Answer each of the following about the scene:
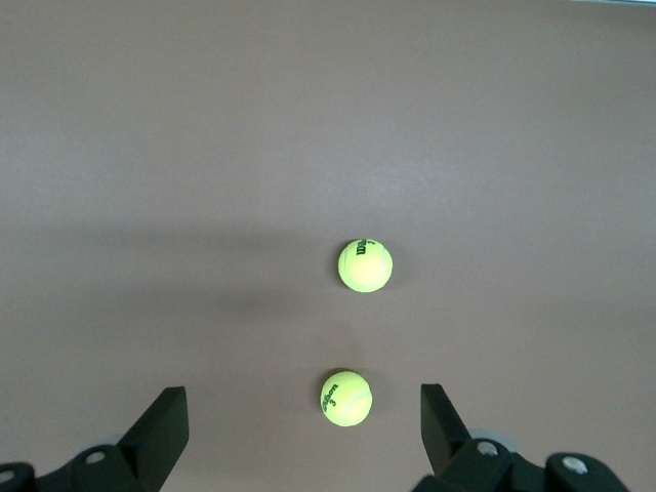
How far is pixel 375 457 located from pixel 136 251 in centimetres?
44.0

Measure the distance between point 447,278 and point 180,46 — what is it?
1.507 feet

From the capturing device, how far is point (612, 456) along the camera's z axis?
580 millimetres

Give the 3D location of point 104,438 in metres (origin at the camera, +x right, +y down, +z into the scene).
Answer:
(-0.316, 0.267, 0.549)

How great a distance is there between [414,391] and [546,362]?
0.19 meters

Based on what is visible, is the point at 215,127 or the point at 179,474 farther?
the point at 179,474

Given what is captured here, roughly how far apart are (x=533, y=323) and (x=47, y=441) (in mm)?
698

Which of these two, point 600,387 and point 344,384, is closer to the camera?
point 344,384

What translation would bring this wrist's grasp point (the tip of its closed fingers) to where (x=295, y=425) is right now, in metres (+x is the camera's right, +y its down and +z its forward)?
(-0.038, 0.192, 0.394)

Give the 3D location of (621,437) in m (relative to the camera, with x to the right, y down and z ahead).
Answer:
(0.428, 0.278, 0.577)

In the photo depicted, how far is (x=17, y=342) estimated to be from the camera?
1.740 ft

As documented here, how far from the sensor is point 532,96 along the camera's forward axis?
0.52 meters

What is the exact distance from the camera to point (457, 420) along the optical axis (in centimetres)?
12.1

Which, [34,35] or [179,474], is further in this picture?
[179,474]

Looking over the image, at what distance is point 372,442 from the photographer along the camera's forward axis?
0.56 meters

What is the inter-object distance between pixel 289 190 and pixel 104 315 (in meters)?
0.30

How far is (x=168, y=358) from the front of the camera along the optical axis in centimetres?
54.0

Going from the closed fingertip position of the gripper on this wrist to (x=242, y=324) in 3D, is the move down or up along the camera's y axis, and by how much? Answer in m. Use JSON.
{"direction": "down", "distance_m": 0.045}

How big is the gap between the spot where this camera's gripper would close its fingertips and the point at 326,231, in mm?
375

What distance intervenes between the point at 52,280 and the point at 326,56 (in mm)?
464

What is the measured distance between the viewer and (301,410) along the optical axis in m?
0.56

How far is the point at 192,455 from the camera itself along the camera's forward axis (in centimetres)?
55.7

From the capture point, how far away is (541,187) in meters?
0.53

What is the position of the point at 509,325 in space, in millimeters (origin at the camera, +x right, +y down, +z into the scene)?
(251, 109, 552)

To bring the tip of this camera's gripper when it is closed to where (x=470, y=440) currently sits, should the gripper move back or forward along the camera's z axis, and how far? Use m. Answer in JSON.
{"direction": "back", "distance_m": 0.052}
